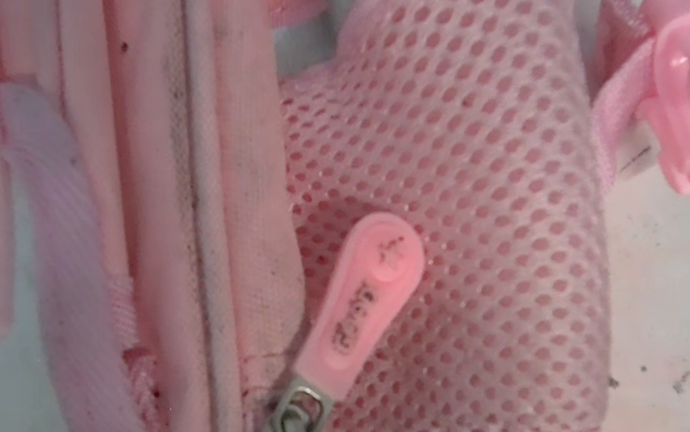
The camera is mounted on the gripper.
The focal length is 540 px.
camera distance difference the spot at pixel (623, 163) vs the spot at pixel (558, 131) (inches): 2.2
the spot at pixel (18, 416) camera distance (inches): 3.0
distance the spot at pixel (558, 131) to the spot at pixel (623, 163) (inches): 2.6
